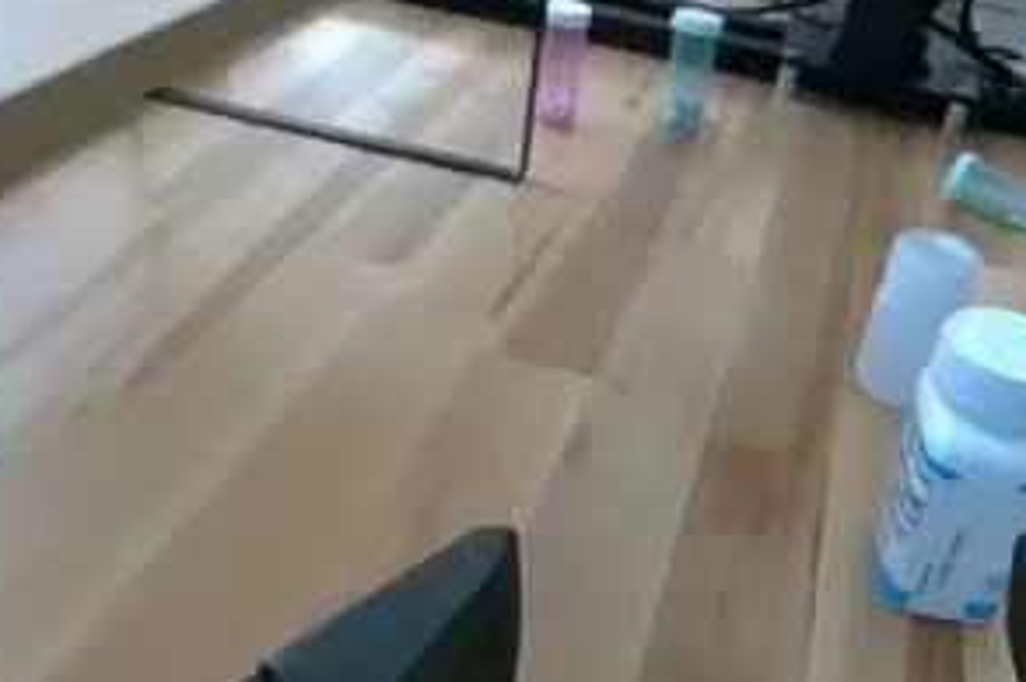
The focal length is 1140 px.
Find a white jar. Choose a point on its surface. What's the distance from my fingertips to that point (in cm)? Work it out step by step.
Where the fingertips would meet: pixel (789, 589), depth ≈ 11.0 cm
White jar: pixel (975, 470), depth ≈ 30.1 cm
Forward = object depth - fingertip depth = 30.1 - 11.0 = 19.1 cm
Right of the fingertips ≈ 6.7 cm
Down from the fingertips ≈ 0.2 cm
Distance = √(forward² + right² + down²) = √(19.1² + 6.7² + 0.2²) = 20.2 cm
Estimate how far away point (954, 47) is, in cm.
74.4
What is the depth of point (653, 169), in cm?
57.4
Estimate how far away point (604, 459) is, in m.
0.37
